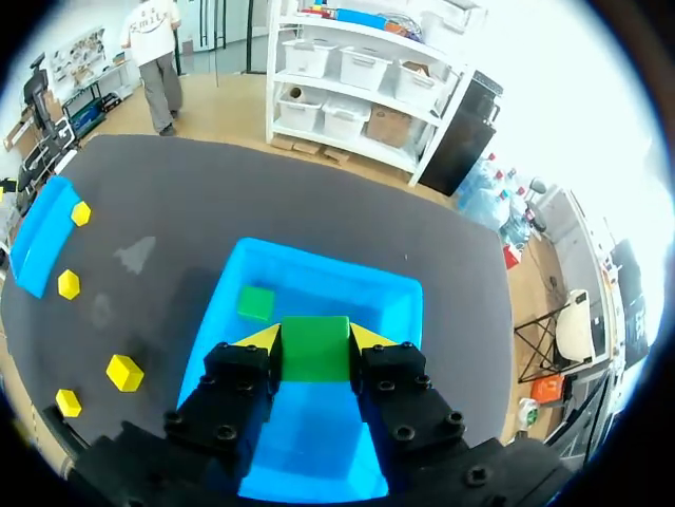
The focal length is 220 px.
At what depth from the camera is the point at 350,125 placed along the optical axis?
48.63 inches

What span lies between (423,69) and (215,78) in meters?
2.837

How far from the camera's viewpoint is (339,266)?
0.185 metres

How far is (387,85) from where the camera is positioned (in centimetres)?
110.0

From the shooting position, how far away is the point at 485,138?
1015 millimetres

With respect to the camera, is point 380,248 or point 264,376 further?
point 380,248

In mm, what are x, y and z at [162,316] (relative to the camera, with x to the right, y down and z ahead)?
(-185, 80, 197)

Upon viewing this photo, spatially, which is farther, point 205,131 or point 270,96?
point 205,131

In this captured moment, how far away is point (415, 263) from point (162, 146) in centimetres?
52.0

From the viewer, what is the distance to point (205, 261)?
0.241 meters

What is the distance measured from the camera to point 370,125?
4.315 ft

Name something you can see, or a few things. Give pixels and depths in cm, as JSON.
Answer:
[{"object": "held green cube", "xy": [314, 352], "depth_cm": 9.6}]

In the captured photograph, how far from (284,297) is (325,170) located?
217mm

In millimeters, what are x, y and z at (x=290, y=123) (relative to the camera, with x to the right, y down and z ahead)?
(-228, -832, 1327)

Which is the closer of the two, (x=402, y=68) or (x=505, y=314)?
(x=505, y=314)

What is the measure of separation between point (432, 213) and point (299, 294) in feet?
0.831

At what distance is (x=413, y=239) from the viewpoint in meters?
0.302

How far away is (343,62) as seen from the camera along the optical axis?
91.7 cm
